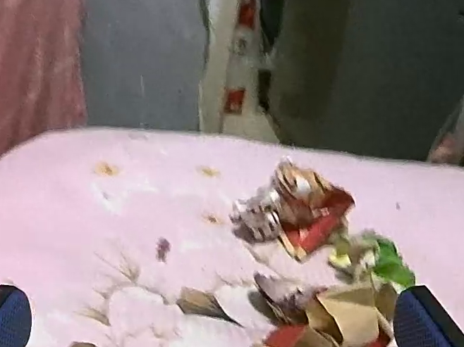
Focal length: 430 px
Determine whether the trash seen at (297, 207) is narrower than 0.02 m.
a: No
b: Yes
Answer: a
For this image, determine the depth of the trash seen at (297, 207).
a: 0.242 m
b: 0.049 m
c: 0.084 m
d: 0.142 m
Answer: a
